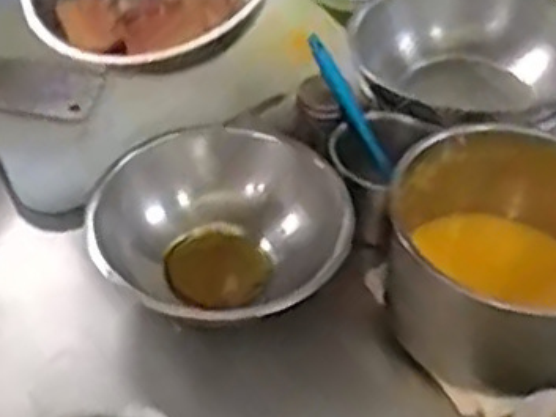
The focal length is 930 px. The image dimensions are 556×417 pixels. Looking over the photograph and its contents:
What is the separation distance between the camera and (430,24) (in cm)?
92.2

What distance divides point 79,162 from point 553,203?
16.48 inches

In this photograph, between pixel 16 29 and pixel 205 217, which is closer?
pixel 205 217

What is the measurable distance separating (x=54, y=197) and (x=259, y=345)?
236 millimetres

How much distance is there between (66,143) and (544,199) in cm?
43.3

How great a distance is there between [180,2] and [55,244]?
0.241m

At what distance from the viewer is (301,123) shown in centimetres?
85.9

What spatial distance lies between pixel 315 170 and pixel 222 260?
0.409 feet

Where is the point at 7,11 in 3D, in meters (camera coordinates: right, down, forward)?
(-0.292, -0.212, 0.980)

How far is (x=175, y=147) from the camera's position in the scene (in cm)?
78.9

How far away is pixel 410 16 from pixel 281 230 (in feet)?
0.931

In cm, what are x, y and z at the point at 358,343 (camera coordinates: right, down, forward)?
(6.5, 11.1, 76.9)

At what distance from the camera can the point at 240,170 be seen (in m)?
0.792

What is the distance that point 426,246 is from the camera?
2.635 ft

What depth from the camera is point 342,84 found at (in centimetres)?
81.3

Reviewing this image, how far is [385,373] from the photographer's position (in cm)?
75.5

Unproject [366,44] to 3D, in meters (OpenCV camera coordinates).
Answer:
(0.087, -0.163, 0.929)

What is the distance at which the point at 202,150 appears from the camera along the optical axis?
0.791 meters

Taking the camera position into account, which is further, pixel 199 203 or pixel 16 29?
pixel 16 29

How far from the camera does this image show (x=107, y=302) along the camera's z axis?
2.568ft
